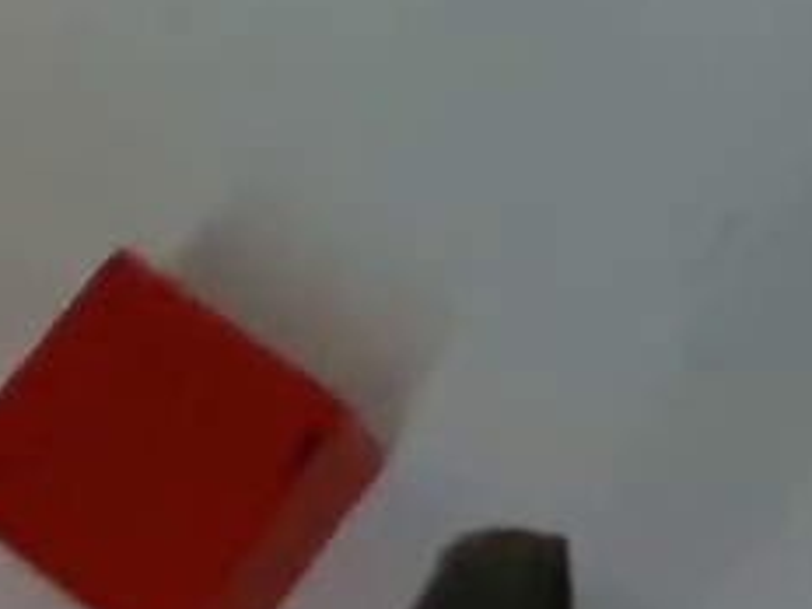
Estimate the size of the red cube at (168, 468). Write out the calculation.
True size ≈ 5.9 cm
Endpoints: (30, 361), (300, 571)
Size in the image = sqrt((300 - 30)^2 + (571 - 361)^2) = 342 px
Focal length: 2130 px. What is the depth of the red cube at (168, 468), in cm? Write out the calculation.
Depth = focal length * true size / size in the image = 2130 * 5.9 / 342 = 36.7 cm
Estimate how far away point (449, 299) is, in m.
0.397
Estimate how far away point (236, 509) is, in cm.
33.5
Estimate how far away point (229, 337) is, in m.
0.345
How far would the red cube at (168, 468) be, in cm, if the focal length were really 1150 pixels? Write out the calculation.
Depth = focal length * true size / size in the image = 1150 * 5.9 / 342 = 19.8 cm
